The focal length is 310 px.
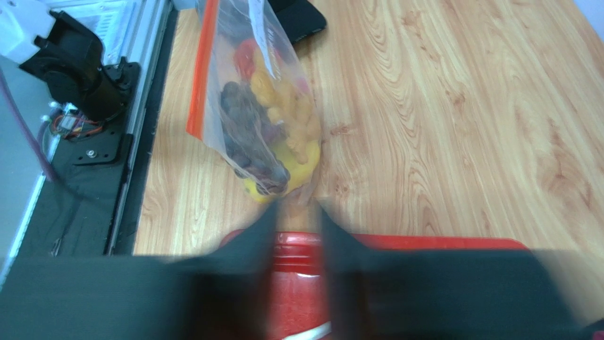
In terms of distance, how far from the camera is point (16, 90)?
540 millimetres

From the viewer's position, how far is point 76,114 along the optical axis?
48.8 centimetres

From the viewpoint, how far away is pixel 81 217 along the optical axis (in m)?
0.414

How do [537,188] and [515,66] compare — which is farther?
[515,66]

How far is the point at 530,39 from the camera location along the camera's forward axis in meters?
0.484

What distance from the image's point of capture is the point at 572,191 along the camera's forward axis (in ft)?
1.211

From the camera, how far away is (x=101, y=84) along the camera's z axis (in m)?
0.433

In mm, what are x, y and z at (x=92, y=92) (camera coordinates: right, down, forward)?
(-290, -108, 424)

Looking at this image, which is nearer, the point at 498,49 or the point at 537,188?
the point at 537,188

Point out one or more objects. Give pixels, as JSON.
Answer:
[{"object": "zipper", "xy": [202, 71]}]

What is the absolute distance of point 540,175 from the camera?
383 mm

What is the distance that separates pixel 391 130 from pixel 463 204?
0.135 metres

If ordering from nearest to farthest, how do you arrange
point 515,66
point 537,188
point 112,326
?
point 112,326, point 537,188, point 515,66

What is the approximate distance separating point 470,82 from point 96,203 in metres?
0.574

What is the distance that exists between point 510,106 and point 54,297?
52.9cm

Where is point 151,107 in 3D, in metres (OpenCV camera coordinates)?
(-0.243, -0.101, 0.502)

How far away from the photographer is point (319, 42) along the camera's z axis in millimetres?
524

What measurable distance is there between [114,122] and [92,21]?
293 mm
